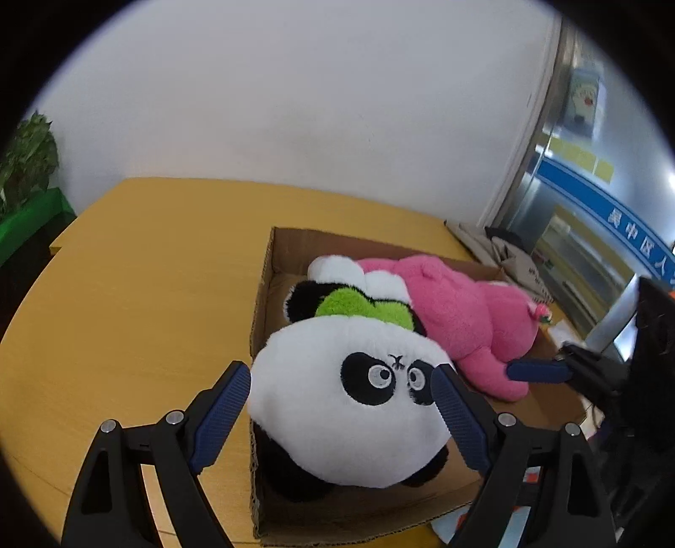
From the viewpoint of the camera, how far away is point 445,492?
0.648 feet

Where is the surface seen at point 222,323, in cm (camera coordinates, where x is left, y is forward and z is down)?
(14.5, 30.0, 4.1)

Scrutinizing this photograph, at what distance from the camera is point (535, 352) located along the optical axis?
34.6cm

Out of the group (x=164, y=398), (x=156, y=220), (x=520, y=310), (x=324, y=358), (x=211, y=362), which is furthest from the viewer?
(x=156, y=220)

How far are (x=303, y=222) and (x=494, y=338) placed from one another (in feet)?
1.45

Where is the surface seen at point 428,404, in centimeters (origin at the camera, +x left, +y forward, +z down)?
(-6.1, 15.6, 7.7)

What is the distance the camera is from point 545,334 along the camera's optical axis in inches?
13.12

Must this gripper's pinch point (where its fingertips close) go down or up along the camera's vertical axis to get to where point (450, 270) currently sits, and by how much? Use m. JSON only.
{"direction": "up", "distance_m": 0.062}

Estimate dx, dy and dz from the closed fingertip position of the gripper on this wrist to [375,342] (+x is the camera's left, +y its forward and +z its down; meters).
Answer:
(-0.026, 0.048, 0.001)

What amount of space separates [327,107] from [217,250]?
0.49 metres

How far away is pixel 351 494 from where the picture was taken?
0.18 m

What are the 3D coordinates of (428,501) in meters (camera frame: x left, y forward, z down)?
(-0.091, 0.187, 0.214)

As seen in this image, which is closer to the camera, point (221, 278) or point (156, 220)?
point (221, 278)

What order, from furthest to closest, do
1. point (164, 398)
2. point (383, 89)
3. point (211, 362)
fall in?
point (383, 89)
point (211, 362)
point (164, 398)

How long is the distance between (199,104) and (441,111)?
2.295 ft

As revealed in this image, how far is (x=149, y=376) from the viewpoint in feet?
0.71

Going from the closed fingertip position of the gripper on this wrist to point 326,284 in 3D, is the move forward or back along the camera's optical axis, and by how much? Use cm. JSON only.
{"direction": "forward", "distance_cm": 10.5}

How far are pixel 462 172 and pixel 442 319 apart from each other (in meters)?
0.74

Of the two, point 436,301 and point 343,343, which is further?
point 436,301

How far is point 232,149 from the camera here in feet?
1.97

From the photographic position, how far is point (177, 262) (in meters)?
0.36

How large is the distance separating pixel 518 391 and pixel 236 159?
0.82m

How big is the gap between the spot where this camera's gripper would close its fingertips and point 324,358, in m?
0.03

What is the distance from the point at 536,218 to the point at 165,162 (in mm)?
1302

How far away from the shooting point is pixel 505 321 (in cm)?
30.3

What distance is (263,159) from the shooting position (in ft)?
2.11

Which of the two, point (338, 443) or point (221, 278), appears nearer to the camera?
point (338, 443)
